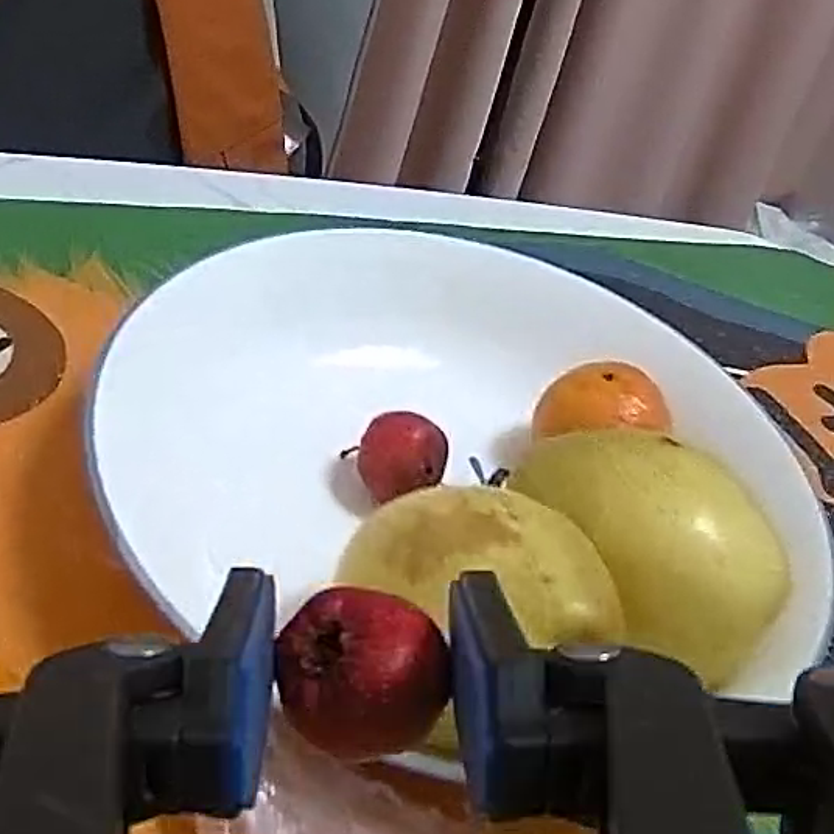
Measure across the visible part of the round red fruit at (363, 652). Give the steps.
True size: about 1.9 cm
Endpoints: (363, 588), (363, 760)
Size in pixels = 760 - 588 = 172 px
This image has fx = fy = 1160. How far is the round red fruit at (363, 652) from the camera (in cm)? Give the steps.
Distance = focal length * true size / size in pixels = 1160 * 1.9 / 172 = 12.8 cm
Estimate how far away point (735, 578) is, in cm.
26.5
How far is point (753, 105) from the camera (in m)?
1.90
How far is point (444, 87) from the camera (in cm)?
171.9
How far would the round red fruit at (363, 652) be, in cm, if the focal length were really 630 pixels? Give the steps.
Distance = focal length * true size / size in pixels = 630 * 1.9 / 172 = 7.0 cm
